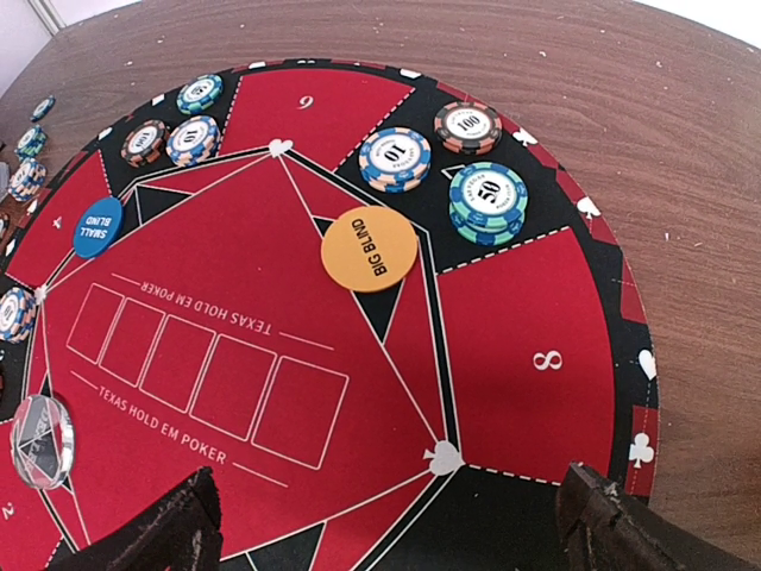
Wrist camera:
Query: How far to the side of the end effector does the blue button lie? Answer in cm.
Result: left: 20.2
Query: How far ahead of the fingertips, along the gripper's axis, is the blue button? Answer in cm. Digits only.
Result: 16.4
